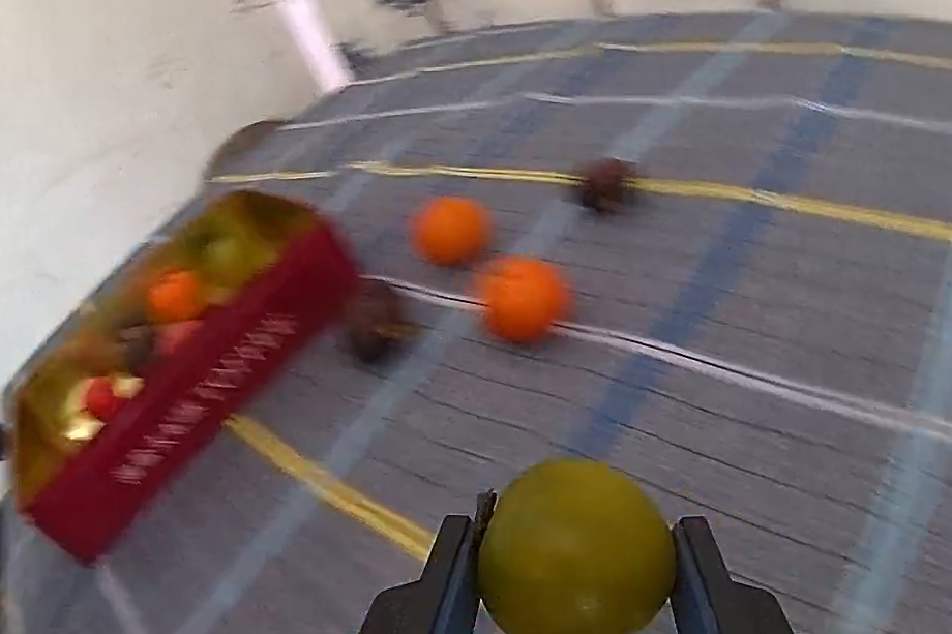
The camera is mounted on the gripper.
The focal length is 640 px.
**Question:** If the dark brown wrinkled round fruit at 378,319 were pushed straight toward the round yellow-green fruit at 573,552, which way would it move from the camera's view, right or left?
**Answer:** Right

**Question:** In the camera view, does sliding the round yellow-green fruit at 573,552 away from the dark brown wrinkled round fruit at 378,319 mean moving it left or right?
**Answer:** Right

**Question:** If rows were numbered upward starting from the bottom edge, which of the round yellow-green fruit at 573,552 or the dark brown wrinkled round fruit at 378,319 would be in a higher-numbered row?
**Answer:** The dark brown wrinkled round fruit

